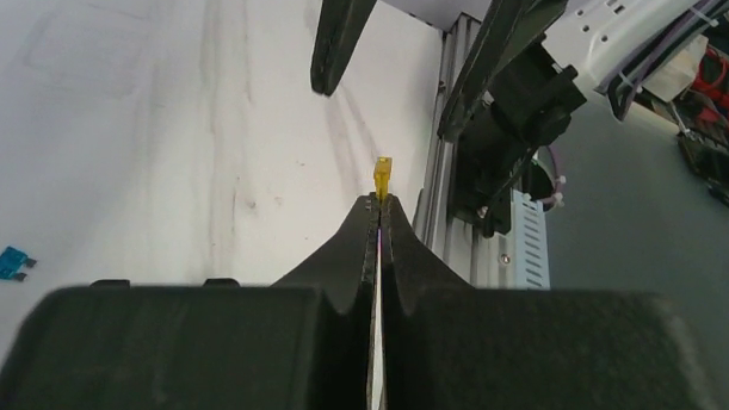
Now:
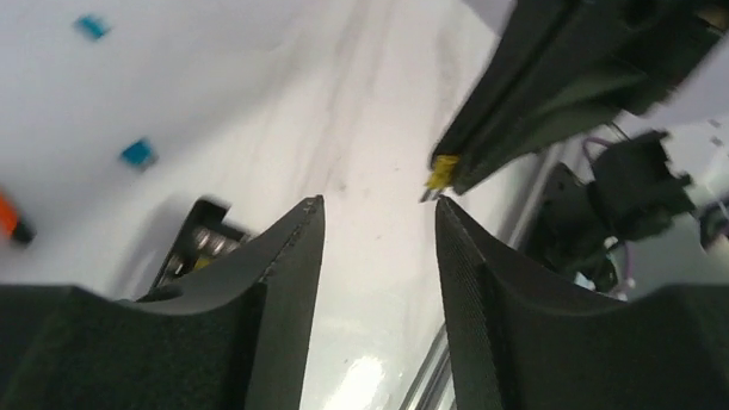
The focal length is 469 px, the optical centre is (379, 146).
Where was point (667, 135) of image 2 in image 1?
[545, 36]
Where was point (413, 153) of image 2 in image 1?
[314, 139]
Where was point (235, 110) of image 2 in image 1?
[108, 173]
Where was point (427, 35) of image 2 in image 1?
[292, 15]
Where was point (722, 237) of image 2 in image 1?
[630, 103]
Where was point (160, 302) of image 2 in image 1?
on the gripper
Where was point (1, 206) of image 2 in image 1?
out of view
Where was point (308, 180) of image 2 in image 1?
[213, 215]
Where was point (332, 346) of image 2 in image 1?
hidden
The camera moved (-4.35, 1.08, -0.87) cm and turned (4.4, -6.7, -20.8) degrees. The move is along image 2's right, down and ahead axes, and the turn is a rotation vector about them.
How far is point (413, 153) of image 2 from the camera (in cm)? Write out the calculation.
Same point in image 1: (314, 139)
Lens distortion: small
Without the rotation = (314, 139) rotated by (-4.4, 6.7, 20.8) degrees = (368, 162)
Shift in x = 368 - 413 = -45 px
Pixels from centre = 368 - 379 = -11 px
Depth = (focal length * move right - pixels from centre * move ahead) / shift = (469 * (-4.35) - (-11) * (-0.87)) / (-45) = (-2040.15 - 9.57) / (-45) = -2049.72 / (-45) = 45.5 cm
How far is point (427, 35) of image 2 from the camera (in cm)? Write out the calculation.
Same point in image 1: (292, 15)
Lens distortion: small
Without the rotation = (292, 15) rotated by (-4.4, 6.7, 20.8) degrees = (392, 41)
Shift in x = 392 - 427 = -35 px
Pixels from centre = 392 - 379 = 13 px
Depth = (focal length * move right - pixels from centre * move ahead) / shift = (469 * (-4.35) - 13 * (-0.87)) / (-35) = (-2040.15 - (-11.31)) / (-35) = -2028.84 / (-35) = 58.0 cm
